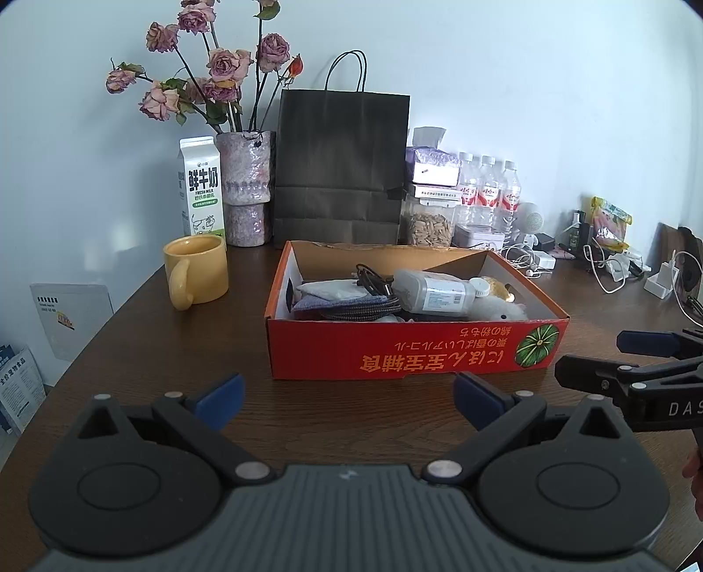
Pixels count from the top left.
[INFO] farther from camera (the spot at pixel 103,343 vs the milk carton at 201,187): the milk carton at 201,187
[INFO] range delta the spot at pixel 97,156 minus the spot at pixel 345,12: 3.8 in
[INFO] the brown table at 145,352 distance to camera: 13.0 in
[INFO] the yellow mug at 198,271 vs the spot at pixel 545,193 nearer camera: the yellow mug at 198,271
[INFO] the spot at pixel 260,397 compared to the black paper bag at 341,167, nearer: the spot at pixel 260,397
